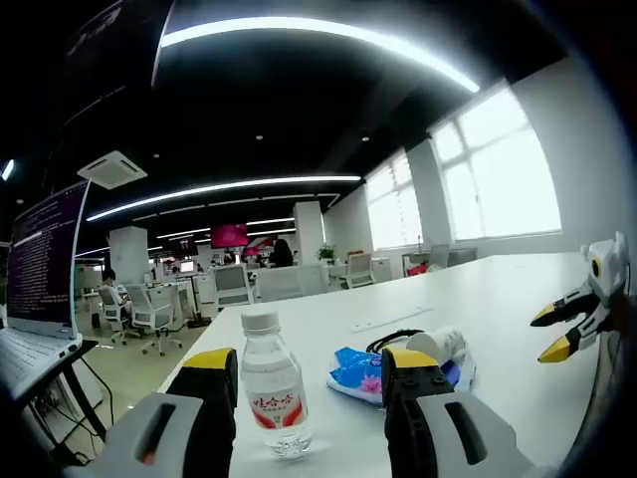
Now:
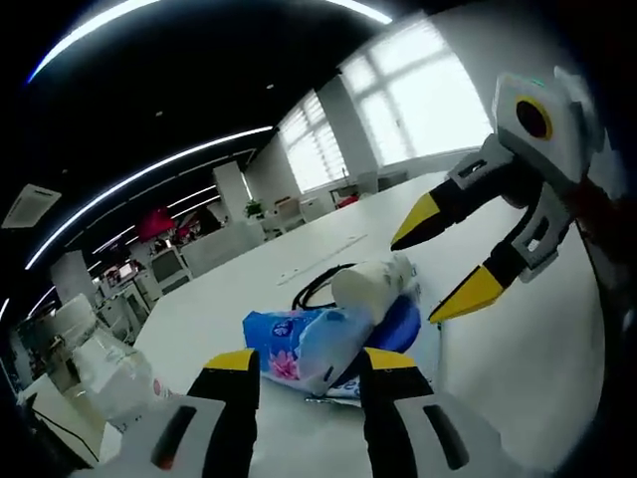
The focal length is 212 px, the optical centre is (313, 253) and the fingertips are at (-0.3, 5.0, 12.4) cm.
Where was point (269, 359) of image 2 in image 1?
[363, 379]
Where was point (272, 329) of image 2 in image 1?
[369, 360]
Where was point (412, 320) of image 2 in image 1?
[453, 376]
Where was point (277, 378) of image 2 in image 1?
[359, 392]
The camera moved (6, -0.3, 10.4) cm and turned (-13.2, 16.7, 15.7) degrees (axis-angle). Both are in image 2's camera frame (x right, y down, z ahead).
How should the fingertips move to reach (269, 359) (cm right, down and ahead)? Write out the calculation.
In image 1: (363, 379)
Lens distortion: too large to triangulate
Estimated depth ≈ 16.4 cm
Right of the camera ≈ -3.9 cm
Down from the camera ≈ 9.2 cm
Offset = (right, down, depth) - fingertips = (-3.9, 9.2, 16.4) - (-0.3, 5.0, 12.4) = (-3.6, 4.2, 4.0) cm
If I closed now, would that point be between the fingertips? no
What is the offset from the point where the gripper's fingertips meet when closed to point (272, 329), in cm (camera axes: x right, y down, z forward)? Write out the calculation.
In image 1: (369, 360)
Lens distortion: too large to triangulate
Estimated depth ≈ 18.1 cm
Right of the camera ≈ -3.8 cm
Down from the camera ≈ 6.8 cm
Offset = (right, down, depth) - fingertips = (-3.8, 6.8, 18.1) - (-0.3, 5.0, 12.4) = (-3.5, 1.8, 5.7) cm
If I closed now, would that point be between the fingertips? no
